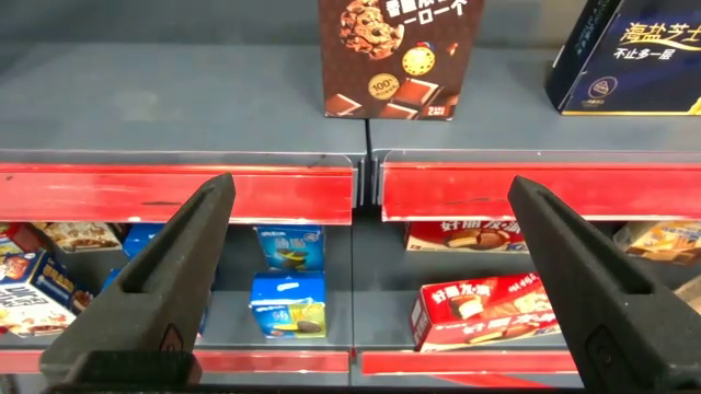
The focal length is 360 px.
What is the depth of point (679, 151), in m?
0.23
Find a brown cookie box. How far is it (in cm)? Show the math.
Position in the image: (400, 55)
Edge pixels: (322, 60), (468, 60)
Size in pixels = 468 - 322 = 146 px
Actual size ≈ 9.0 cm
Depth = focal length · actual size / size in pixels = 360 · 9.0 / 146 = 22.2 cm
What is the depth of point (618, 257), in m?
0.08
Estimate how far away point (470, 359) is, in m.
0.51
